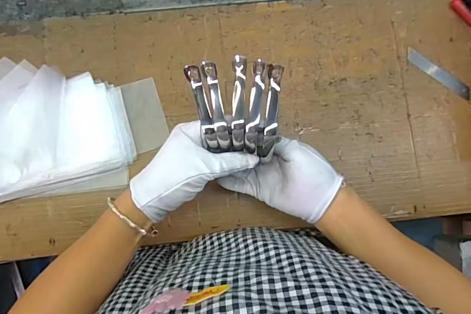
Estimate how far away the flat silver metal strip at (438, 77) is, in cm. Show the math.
Opposite edges: (406, 53), (470, 94)
Real span ≈ 10.5 cm
Span in pixels = √((470 − 406)² + (94 − 53)²) = 76 px
Focal length ≈ 340 px
Distance = focal length × real span / span in pixels = 340 × 10.5 / 76 = 47.0 cm
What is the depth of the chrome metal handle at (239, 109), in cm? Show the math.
Opposite edges: (240, 55), (237, 151)
Real span ≈ 9.7 cm
Span in pixels = √((240 − 237)² + (151 − 55)²) = 96 px
Distance = focal length × real span / span in pixels = 340 × 9.7 / 96 = 34.4 cm
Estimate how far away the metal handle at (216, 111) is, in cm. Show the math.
Opposite edges: (207, 61), (226, 151)
Real span ≈ 9.4 cm
Span in pixels = √((226 − 207)² + (151 − 61)²) = 92 px
Distance = focal length × real span / span in pixels = 340 × 9.4 / 92 = 34.7 cm
